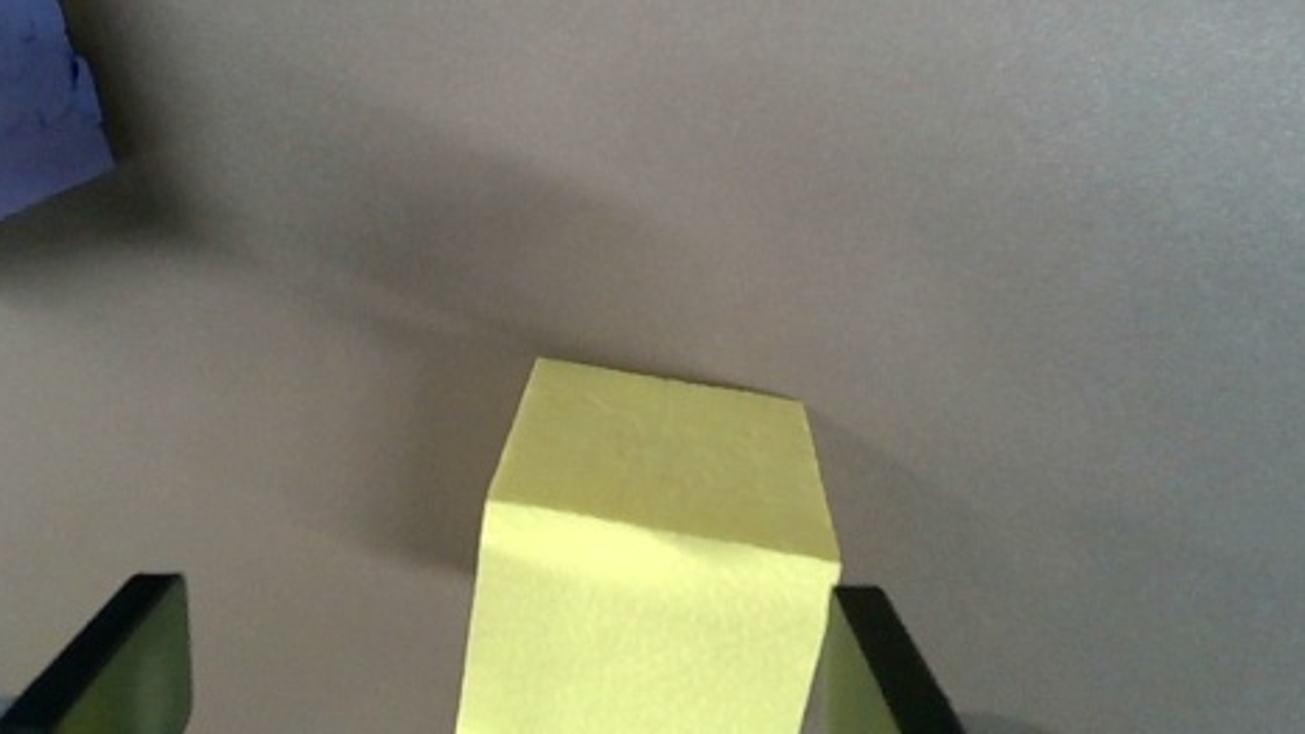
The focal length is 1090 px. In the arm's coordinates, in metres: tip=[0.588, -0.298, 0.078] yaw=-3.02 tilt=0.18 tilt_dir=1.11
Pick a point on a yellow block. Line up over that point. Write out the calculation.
Yellow block: pixel (659, 570)
Going straight down, the gripper lands at: (528, 569)
Error right in the picture: about 0.022 m
Error up in the picture: about 0.001 m
Picture right, in the arm's axes = (cos(yaw), sin(yaw)) = (cos(-3.02), sin(-3.02)) = (-0.993, -0.121)
Picture up, in the arm's axes = (-sin(yaw), cos(yaw)) = (0.121, -0.993)
Move = error right * picture right + error up * picture up = 0.022 * (-0.993, -0.121) + 0.001 * (0.121, -0.993) = (-0.022, -0.004) m
New position = tip + move = (0.588, -0.298) + (-0.022, -0.004) = (0.566, -0.302) m
Distance to move = sqrt((-0.022)^2 + (-0.004)^2) = 0.022 m
Already lined up (within 0.02 m)? 0.022 >= 0.02, so no
